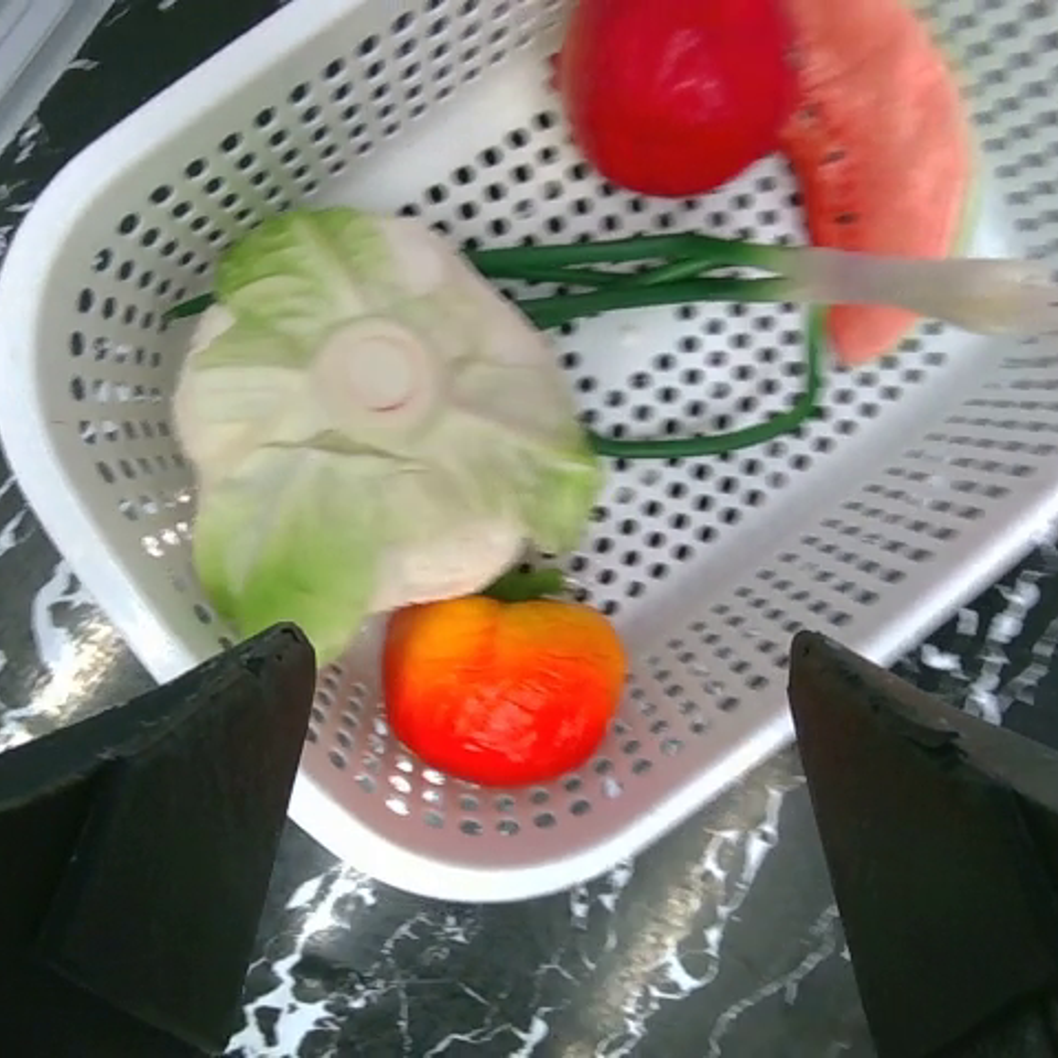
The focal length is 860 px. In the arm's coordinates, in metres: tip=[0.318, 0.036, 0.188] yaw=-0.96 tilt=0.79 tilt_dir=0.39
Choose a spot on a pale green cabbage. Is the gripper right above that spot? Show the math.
Pale green cabbage: at (382, 439)
Where the gripper would land: (483, 570)
Offset right in the picture ≈ -0.029 m
Offset up in the picture ≈ 0.037 m
Picture right, in the arm's axes = (cos(yaw), sin(yaw)) = (cos(-0.96), sin(-0.96)) = (0.574, -0.819)
Picture up, in the arm's axes = (-sin(yaw), cos(yaw)) = (0.819, 0.574)
Move = offset right · picture right + offset up · picture up = -0.029 · (0.574, -0.819) + 0.037 · (0.819, 0.574) = (0.014, 0.045) m
Target = tip + move = (0.318, 0.036) + (0.014, 0.045) = (0.332, 0.081) m
Length of the move = √(0.014² + 0.045²) = 0.047 m
Lined up (within 0.02 m)? 0.047 ≥ 0.02, so no
